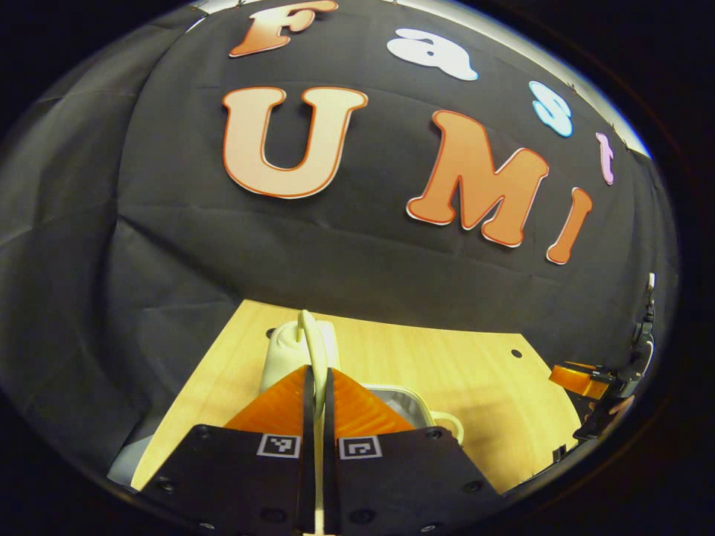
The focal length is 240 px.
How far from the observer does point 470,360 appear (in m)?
0.661

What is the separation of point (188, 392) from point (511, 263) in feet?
3.046

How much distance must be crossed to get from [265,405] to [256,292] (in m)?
0.651

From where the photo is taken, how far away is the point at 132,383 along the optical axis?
492mm

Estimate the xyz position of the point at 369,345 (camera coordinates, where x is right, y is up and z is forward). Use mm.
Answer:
(39, -255, 667)

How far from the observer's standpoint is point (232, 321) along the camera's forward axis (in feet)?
1.987

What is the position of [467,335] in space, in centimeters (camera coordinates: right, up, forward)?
(42.3, -27.9, 80.0)

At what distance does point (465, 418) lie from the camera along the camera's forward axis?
1.424 feet

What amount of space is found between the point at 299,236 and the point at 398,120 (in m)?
0.401

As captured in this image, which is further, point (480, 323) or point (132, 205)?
point (480, 323)

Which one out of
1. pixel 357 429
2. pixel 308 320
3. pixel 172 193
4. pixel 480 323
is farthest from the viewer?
pixel 480 323

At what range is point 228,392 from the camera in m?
0.384

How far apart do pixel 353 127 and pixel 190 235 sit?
0.547 meters

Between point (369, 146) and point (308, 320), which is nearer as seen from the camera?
point (308, 320)

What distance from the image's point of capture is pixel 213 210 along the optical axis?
1.718ft

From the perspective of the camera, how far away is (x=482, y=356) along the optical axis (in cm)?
68.7

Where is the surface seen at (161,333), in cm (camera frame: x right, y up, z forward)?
(-66.1, -25.7, 58.4)

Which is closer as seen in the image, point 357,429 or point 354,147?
point 357,429

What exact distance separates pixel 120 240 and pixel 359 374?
0.853 m

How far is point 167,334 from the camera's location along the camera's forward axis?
59.9cm

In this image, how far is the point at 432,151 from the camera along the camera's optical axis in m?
0.468

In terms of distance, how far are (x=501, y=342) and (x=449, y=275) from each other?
45.7cm

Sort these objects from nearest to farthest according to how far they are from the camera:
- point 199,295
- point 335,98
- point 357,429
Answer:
point 357,429 < point 335,98 < point 199,295
